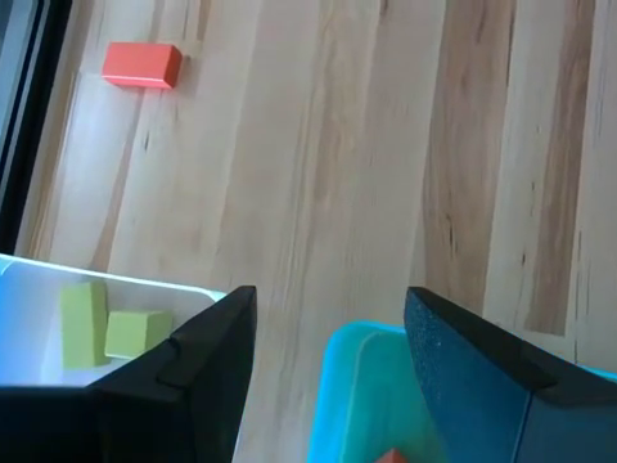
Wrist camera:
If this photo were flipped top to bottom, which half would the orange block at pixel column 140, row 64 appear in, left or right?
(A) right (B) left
B

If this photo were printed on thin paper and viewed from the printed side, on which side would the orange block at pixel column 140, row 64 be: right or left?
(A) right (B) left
B

